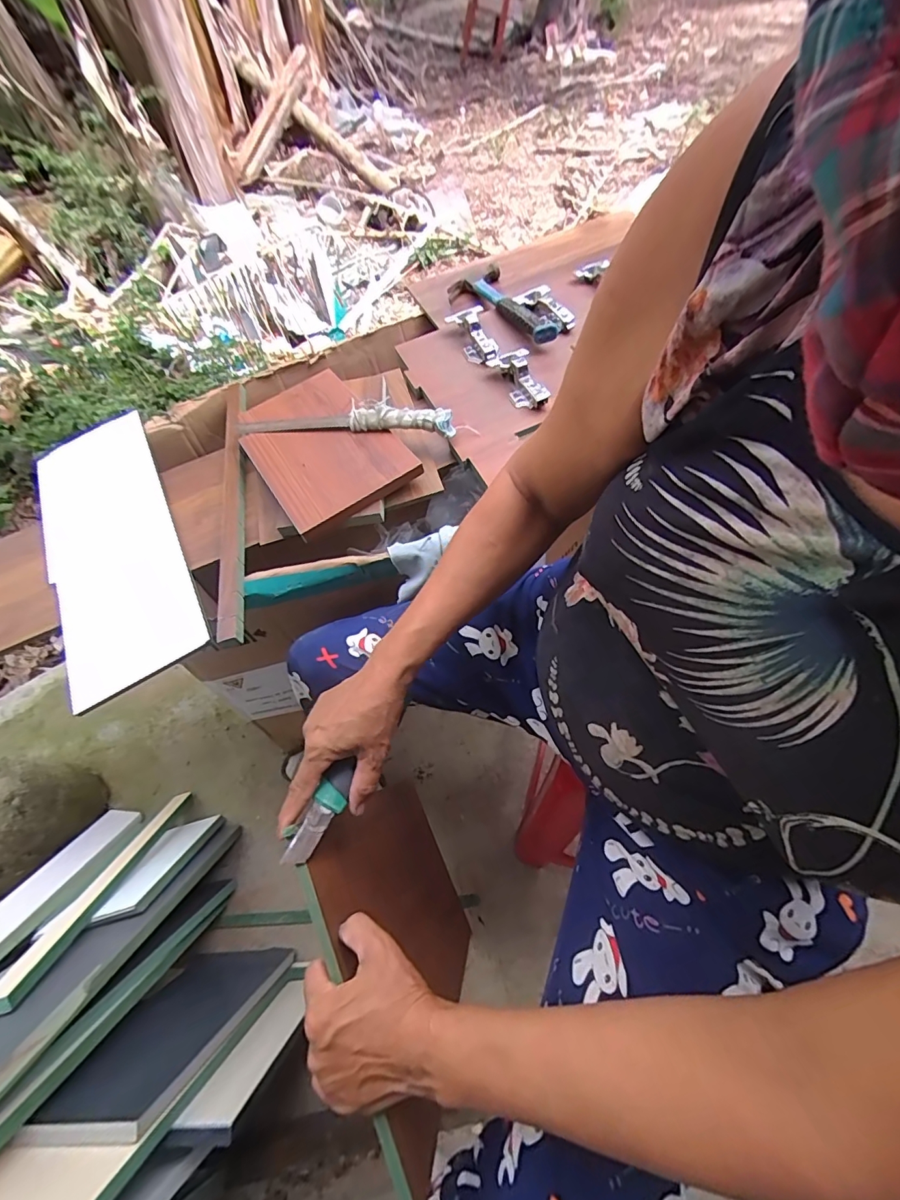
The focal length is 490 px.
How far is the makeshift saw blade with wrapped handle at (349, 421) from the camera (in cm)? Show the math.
Opposite edges: (238, 424), (456, 428)
Actual size ≈ 28.8 cm
Apparent size = √((456 - 238)² + (428 - 424)²) = 218 px
Distance = focal length × actual size / apparent size = 490 × 28.8 / 218 = 64.7 cm
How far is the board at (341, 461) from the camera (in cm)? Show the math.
Opposite edges: (283, 390), (362, 510)
Actual size ≈ 18.9 cm
Apparent size = √((362 - 283)² + (510 - 390)²) = 144 px
Distance = focal length × actual size / apparent size = 490 × 18.9 / 144 = 64.3 cm
